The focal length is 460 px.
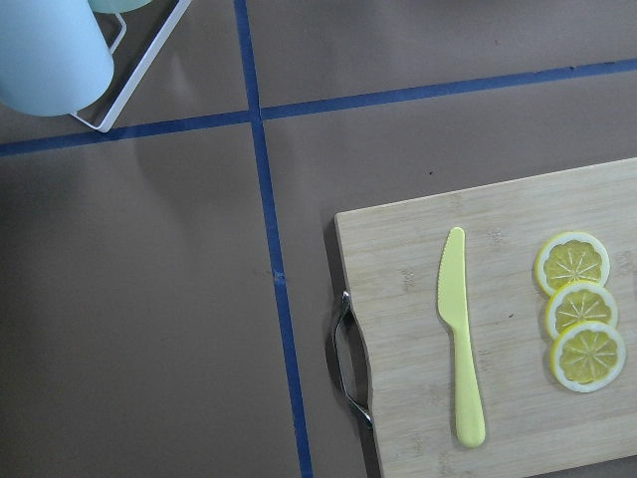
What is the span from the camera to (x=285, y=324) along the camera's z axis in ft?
1.254

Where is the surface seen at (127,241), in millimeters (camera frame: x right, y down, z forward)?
(-156, 0, 378)

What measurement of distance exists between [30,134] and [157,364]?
0.704ft

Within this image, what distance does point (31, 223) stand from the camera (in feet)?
1.233

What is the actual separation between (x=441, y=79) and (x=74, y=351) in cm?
37.6

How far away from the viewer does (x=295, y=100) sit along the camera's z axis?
15.05 inches

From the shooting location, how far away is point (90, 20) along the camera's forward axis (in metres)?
0.266

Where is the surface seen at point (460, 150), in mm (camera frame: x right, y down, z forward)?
(118, -76, 385)

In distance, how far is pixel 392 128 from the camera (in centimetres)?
38.4

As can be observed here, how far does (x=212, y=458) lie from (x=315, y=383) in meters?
0.104

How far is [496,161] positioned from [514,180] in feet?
0.075

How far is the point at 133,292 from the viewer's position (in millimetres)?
378

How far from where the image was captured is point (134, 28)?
1.232ft

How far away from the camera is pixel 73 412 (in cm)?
37.6

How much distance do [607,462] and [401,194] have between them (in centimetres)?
28.4

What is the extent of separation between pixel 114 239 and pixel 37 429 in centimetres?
16.7

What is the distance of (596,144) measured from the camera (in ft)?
1.271

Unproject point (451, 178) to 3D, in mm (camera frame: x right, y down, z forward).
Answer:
(110, -52, 385)
